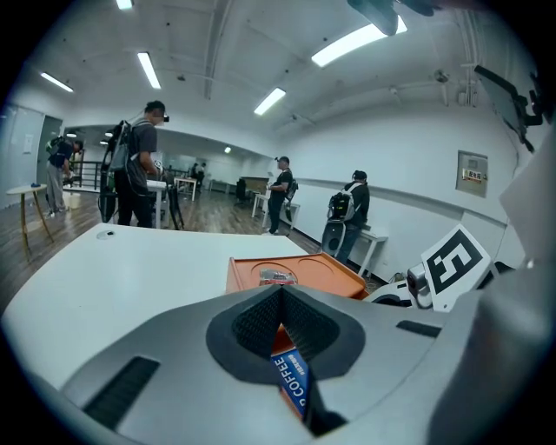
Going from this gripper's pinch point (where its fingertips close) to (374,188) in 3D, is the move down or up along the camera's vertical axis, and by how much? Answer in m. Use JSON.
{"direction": "up", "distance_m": 0.609}

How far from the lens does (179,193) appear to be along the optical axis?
444.6cm

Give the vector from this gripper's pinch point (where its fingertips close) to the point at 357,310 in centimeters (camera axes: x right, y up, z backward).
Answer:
(3.3, 0.6, 5.5)

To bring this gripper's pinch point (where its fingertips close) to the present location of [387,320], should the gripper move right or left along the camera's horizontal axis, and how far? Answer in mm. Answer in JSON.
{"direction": "right", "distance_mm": 41}

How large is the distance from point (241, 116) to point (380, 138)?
156.46 inches

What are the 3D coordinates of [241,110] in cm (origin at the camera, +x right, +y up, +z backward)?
(-123.4, 350.9, -339.7)

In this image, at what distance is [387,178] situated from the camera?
176.5 centimetres

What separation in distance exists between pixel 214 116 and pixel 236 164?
7.124 ft

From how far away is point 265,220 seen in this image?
3.324 m

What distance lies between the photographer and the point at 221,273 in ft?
0.965

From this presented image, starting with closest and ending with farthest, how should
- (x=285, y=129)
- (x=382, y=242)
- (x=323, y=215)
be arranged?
(x=382, y=242), (x=323, y=215), (x=285, y=129)

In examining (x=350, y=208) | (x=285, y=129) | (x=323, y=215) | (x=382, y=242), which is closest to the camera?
(x=350, y=208)

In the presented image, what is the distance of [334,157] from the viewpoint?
264.3 cm

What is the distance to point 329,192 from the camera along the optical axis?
278.8cm

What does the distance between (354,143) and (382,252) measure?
2.120 meters

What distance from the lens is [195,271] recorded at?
26.6 cm

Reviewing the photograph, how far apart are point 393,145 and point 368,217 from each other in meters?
1.327

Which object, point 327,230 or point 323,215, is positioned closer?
point 327,230

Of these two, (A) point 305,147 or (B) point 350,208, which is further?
(A) point 305,147

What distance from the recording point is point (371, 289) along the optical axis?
5.075ft

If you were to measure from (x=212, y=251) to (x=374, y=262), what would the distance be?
7.958ft

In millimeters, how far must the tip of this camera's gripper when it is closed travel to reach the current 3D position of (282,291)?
13

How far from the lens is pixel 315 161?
10.215 feet

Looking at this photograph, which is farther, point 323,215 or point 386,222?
point 323,215

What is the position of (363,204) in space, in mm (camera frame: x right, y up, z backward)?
(1053, 198, -1500)

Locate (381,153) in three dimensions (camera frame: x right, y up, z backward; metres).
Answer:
(1.756, 1.162, -1.799)

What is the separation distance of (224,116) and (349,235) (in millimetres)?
4645
